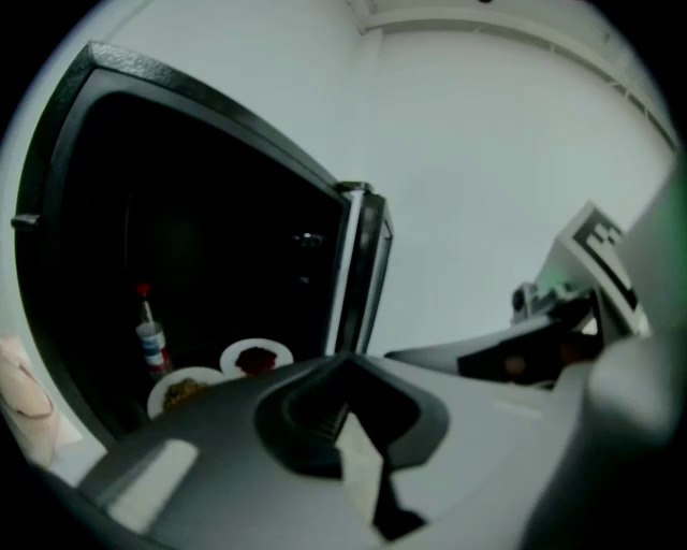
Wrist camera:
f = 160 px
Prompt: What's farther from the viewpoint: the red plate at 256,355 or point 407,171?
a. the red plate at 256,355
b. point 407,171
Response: b. point 407,171

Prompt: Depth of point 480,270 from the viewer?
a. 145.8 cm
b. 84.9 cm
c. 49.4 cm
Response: c. 49.4 cm

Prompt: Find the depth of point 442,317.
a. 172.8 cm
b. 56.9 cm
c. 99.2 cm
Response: b. 56.9 cm

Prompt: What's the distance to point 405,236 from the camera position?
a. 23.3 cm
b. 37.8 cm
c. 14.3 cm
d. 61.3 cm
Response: d. 61.3 cm

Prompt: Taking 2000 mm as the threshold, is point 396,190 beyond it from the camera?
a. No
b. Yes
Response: a. No

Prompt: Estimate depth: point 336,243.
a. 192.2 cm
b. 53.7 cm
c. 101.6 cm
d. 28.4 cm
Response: d. 28.4 cm

